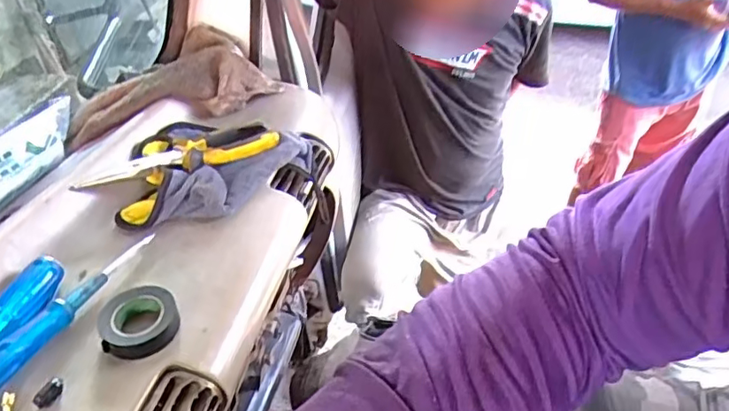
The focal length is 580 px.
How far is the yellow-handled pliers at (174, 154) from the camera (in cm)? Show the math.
Edge pixels: (70, 186), (269, 150)
Real size parallel to the image plane ~ 20.5 cm
Size in pixels = sqrt((269 - 70)**2 + (186 - 150)**2) = 202 px
Depth = focal length * real size / size in pixels = 580 * 20.5 / 202 = 58.9 cm
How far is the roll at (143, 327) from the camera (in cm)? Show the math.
Edge pixels: (97, 322), (180, 322)
Real size parallel to the image plane ~ 6.3 cm
Size in pixels = 180 - 97 = 83 px
Depth = focal length * real size / size in pixels = 580 * 6.3 / 83 = 44.0 cm
